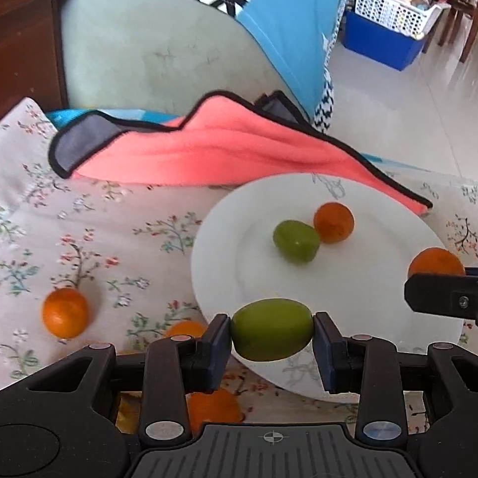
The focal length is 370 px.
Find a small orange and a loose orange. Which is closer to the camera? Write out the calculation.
Small orange: at (334, 222), depth ≈ 27.7 cm
Loose orange: at (65, 313), depth ≈ 19.1 cm
Comparison: 19.1 < 27.7
Answer: loose orange
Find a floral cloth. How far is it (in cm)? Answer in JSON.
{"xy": [0, 237], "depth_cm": 24.3}
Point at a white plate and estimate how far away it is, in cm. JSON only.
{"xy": [379, 287], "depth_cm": 26.8}
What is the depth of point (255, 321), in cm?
13.9
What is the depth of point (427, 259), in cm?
17.7
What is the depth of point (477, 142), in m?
1.252
